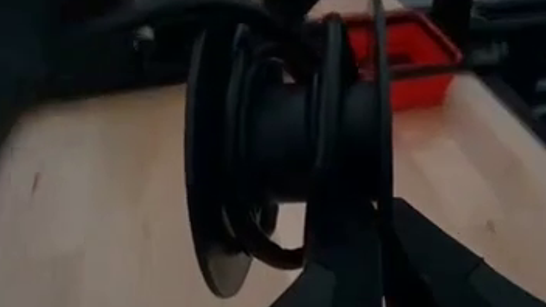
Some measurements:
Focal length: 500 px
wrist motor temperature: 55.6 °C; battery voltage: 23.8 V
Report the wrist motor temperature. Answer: 55.6 °C
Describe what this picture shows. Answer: A dark, blurry close-up shows a black spool with a black cable or strand around it, above a light wooden surface with a red plastic bin in the background.
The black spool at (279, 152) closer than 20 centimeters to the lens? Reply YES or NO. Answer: YES
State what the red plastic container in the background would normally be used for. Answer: Holding or storing small items
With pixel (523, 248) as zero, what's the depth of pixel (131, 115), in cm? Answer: 15.6 centimeters
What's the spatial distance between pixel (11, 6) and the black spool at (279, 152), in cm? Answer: 6.4 centimeters
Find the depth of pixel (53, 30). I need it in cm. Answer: 11.5 centimeters
